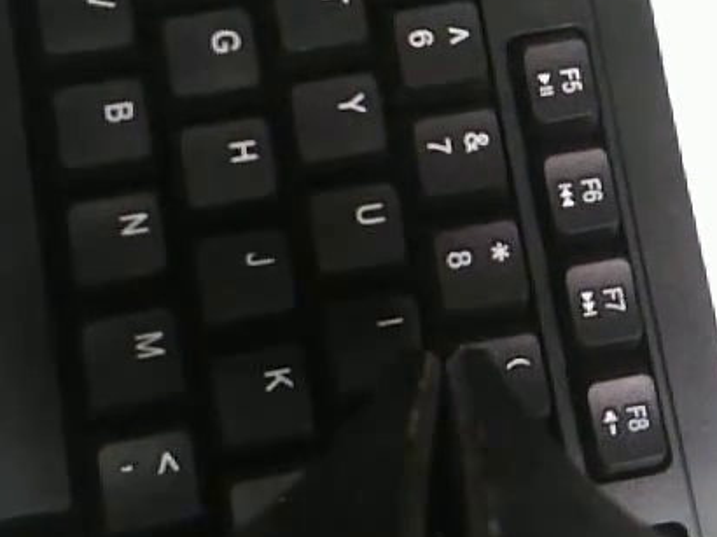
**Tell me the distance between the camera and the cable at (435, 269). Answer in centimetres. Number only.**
Cable not visible.

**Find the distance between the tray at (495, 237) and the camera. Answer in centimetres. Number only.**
Not in the image.

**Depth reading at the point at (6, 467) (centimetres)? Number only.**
14.3

